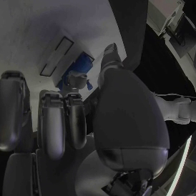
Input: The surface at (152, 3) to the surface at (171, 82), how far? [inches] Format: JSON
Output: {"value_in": 35.1}
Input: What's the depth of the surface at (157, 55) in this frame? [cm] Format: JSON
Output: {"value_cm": 119.7}
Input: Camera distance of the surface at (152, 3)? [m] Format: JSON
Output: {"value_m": 0.928}
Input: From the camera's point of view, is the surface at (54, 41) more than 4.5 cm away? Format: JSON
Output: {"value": true}
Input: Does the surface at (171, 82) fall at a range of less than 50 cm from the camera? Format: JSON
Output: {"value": false}
